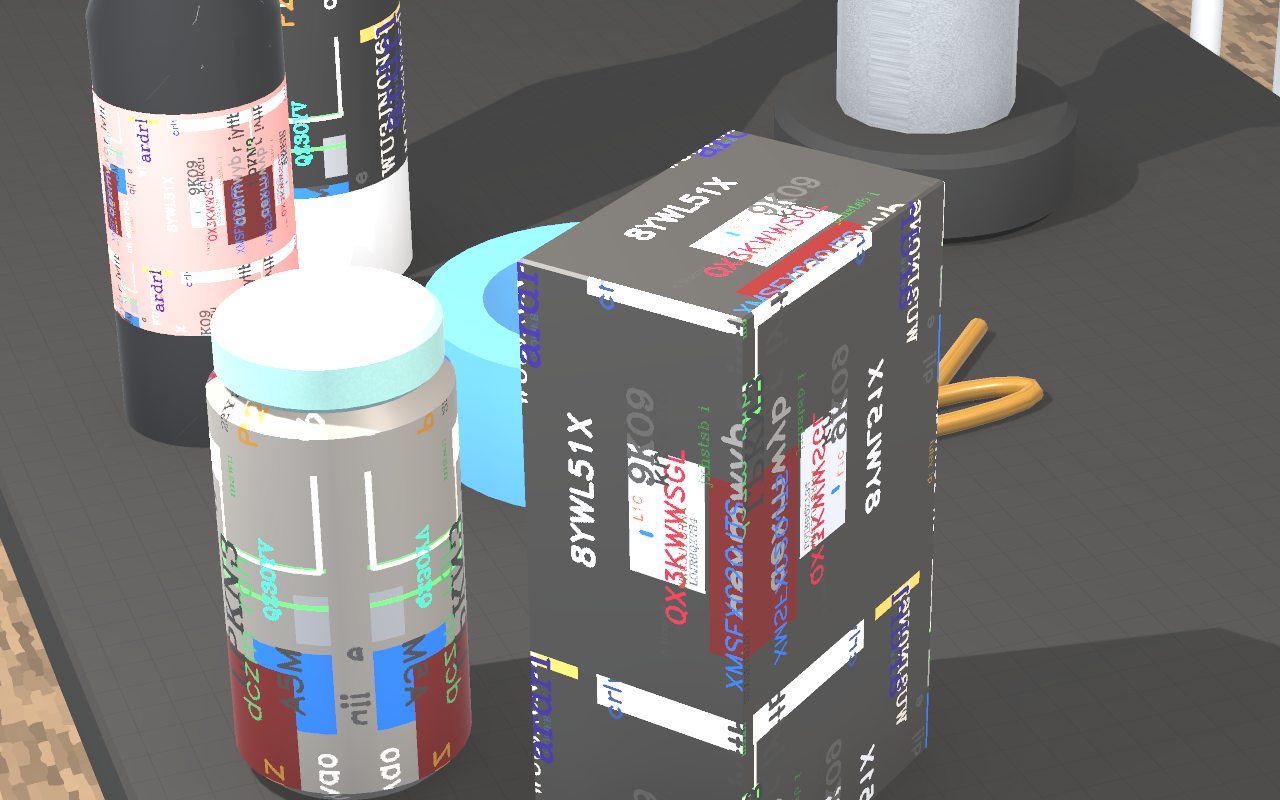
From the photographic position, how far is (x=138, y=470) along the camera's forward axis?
1.01 metres

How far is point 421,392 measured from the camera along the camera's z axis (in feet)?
2.65

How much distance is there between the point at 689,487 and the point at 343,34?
1.245 feet

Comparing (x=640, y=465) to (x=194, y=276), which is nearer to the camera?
(x=640, y=465)

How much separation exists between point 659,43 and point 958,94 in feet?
0.72

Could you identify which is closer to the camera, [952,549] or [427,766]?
[427,766]

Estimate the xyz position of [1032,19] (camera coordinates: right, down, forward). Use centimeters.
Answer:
(16.7, -16.2, 136.2)

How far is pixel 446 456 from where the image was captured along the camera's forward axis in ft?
2.69

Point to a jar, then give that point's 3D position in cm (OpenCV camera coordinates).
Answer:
(340, 530), at (-7.5, 3.3, 80.6)

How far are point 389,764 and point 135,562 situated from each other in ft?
0.52

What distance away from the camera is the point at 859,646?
0.82m

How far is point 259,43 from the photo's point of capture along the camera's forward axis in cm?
97.9

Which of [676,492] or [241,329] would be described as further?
[241,329]

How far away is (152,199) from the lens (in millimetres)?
990

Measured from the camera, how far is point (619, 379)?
749 millimetres

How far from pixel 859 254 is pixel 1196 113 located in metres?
0.54

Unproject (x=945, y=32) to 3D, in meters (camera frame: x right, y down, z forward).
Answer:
(0.109, -0.131, 1.143)

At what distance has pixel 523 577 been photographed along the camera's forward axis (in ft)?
3.12
